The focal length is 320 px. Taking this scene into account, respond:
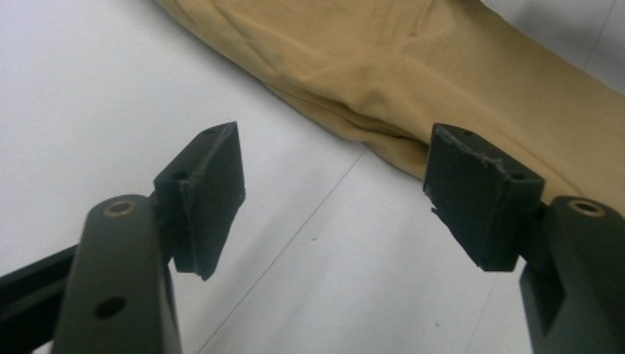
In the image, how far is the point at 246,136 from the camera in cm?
17.4

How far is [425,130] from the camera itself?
175mm

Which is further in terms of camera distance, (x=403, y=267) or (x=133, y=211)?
(x=403, y=267)

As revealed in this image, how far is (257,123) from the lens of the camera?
0.589ft

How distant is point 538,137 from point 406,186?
9.9cm

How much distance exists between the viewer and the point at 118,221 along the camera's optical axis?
69 mm

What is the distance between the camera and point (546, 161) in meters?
0.188

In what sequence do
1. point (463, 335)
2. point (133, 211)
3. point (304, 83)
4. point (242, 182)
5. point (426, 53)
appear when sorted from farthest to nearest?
point (426, 53) > point (304, 83) > point (463, 335) > point (242, 182) > point (133, 211)

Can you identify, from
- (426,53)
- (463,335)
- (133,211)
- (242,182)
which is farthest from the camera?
(426,53)

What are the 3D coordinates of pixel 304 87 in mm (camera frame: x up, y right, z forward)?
(50, -4, 179)

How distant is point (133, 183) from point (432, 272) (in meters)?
0.151

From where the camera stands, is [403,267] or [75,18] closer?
[403,267]

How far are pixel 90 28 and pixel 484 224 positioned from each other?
230mm

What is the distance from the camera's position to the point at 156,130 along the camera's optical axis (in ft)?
0.547

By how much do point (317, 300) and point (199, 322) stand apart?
5.0 centimetres

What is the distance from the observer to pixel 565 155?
19.6 centimetres

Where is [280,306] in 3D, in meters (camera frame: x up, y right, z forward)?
(-0.056, -0.013, 0.138)

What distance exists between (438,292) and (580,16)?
297 mm

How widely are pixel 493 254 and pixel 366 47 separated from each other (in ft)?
0.524

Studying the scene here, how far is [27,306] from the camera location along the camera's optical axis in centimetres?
6.1

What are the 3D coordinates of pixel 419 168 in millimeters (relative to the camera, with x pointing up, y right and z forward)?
(4, 59, 175)

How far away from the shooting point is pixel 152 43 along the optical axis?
19.2 cm

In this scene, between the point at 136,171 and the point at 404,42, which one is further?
the point at 404,42
